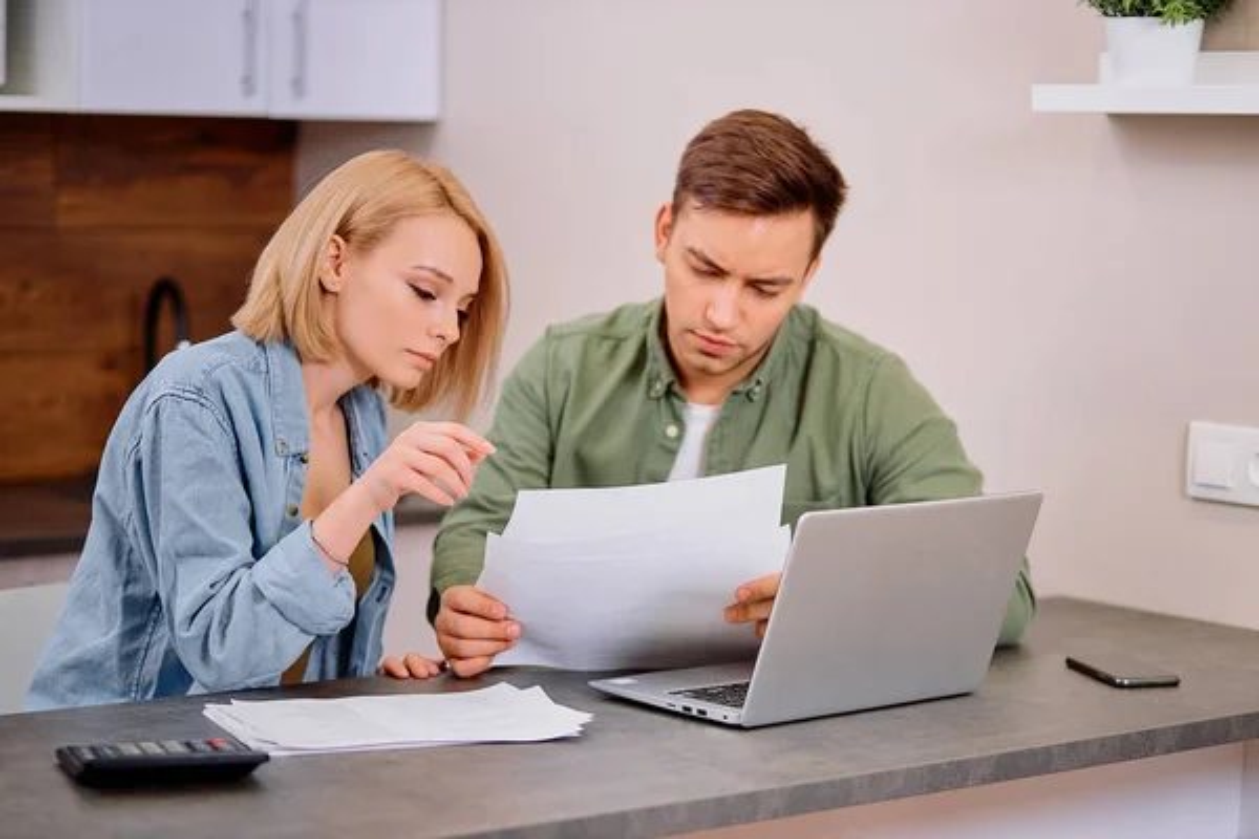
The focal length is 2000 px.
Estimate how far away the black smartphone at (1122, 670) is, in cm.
207.0
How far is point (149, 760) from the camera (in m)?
1.527
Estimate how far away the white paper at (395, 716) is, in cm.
175.0
